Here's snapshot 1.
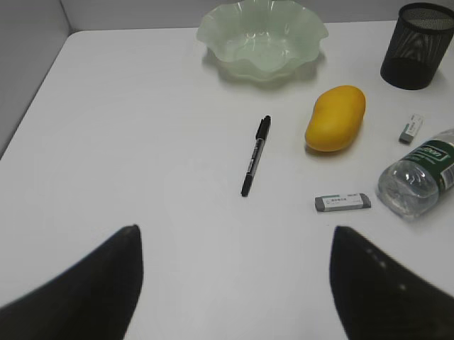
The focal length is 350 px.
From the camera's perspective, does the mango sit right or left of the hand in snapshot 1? right
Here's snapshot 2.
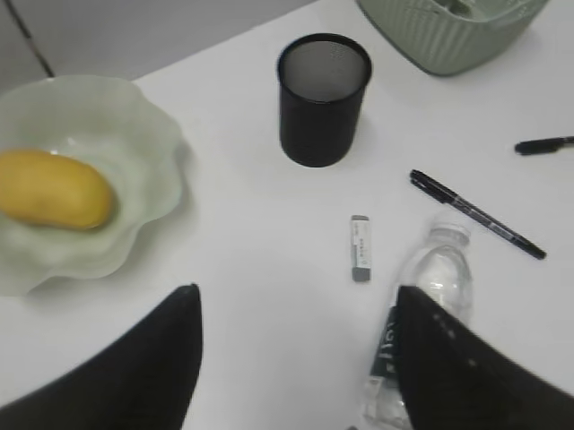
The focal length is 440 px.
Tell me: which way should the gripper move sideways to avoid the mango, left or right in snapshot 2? right
